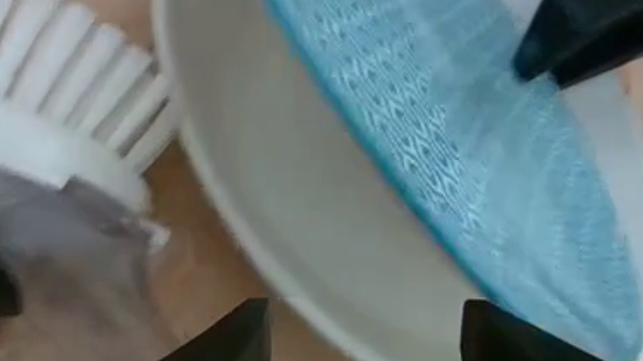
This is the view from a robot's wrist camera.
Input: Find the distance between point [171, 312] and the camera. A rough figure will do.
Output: approximately 0.16 m
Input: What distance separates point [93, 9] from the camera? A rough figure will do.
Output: approximately 0.20 m
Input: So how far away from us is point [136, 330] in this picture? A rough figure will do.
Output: approximately 0.15 m
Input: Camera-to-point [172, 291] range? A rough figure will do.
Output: approximately 0.16 m
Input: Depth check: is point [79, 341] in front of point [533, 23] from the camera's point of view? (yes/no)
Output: yes
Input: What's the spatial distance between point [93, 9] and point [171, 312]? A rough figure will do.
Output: approximately 0.11 m
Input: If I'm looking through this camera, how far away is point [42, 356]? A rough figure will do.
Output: approximately 0.14 m
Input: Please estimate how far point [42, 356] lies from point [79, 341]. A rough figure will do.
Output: approximately 0.01 m
